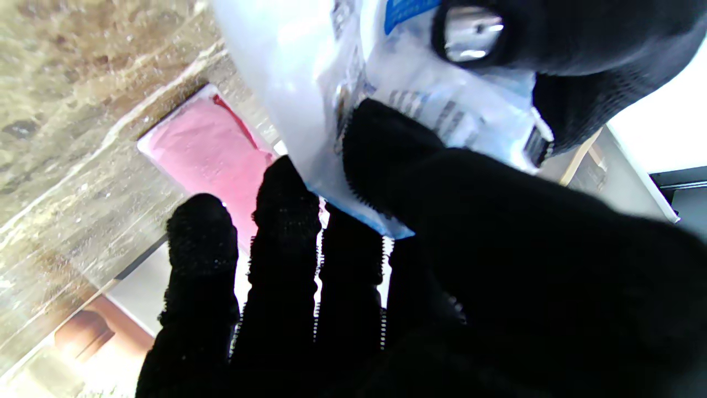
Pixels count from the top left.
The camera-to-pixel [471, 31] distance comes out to 0.08 m.
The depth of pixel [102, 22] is 0.09 m.
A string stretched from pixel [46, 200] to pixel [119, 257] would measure 0.28 m.
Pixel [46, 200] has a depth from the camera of 0.15 m.
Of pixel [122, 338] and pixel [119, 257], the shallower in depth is pixel [119, 257].
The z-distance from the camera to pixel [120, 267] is 0.44 m.
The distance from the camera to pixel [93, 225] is 0.23 m.
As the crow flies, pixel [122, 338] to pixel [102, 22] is 0.63 m.
